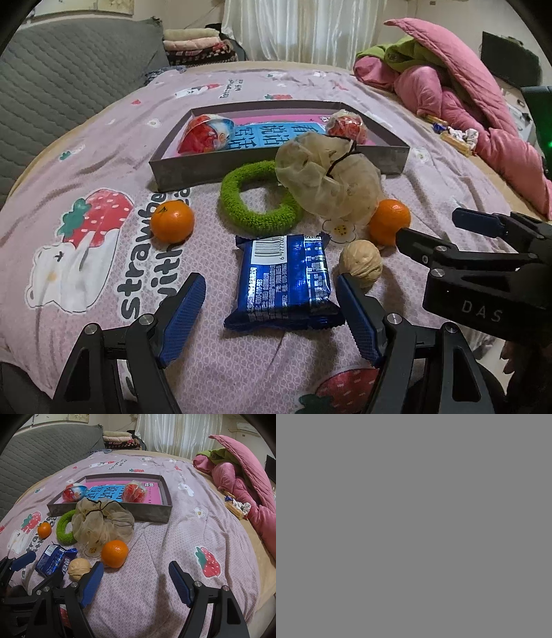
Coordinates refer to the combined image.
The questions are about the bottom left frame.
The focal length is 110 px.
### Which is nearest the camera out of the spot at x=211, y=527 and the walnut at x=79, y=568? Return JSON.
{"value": "walnut at x=79, y=568"}

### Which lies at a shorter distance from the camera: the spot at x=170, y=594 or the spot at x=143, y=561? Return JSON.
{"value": "spot at x=170, y=594"}

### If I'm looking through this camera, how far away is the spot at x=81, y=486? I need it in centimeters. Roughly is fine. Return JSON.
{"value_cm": 23}

